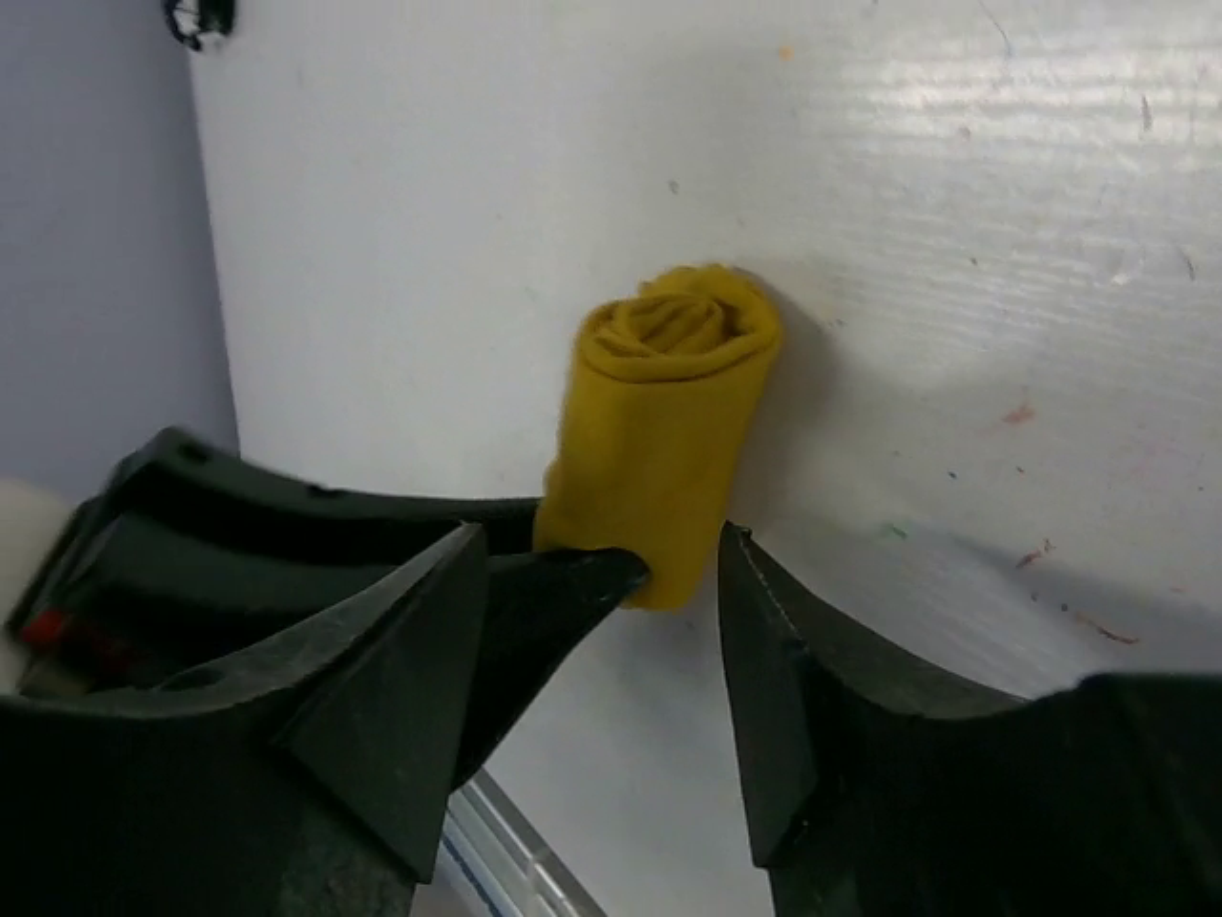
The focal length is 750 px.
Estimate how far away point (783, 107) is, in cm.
16.7
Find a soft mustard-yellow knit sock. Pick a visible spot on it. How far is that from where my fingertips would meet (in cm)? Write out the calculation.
Where the fingertips would meet: at (599, 547), depth: about 14.9 cm
Soft mustard-yellow knit sock: at (673, 362), depth: about 15.5 cm
Ahead = object depth - fingertip depth = 15.5 - 14.9 = 0.6 cm
Right of the fingertips: about 1.5 cm
Down from the fingertips: about -3.7 cm
Distance = sqrt(ahead^2 + right^2 + down^2) = sqrt(0.6^2 + 1.5^2 + (-3.7)^2) = 4.0 cm
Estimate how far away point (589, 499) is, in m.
0.180
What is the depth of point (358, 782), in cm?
8.3
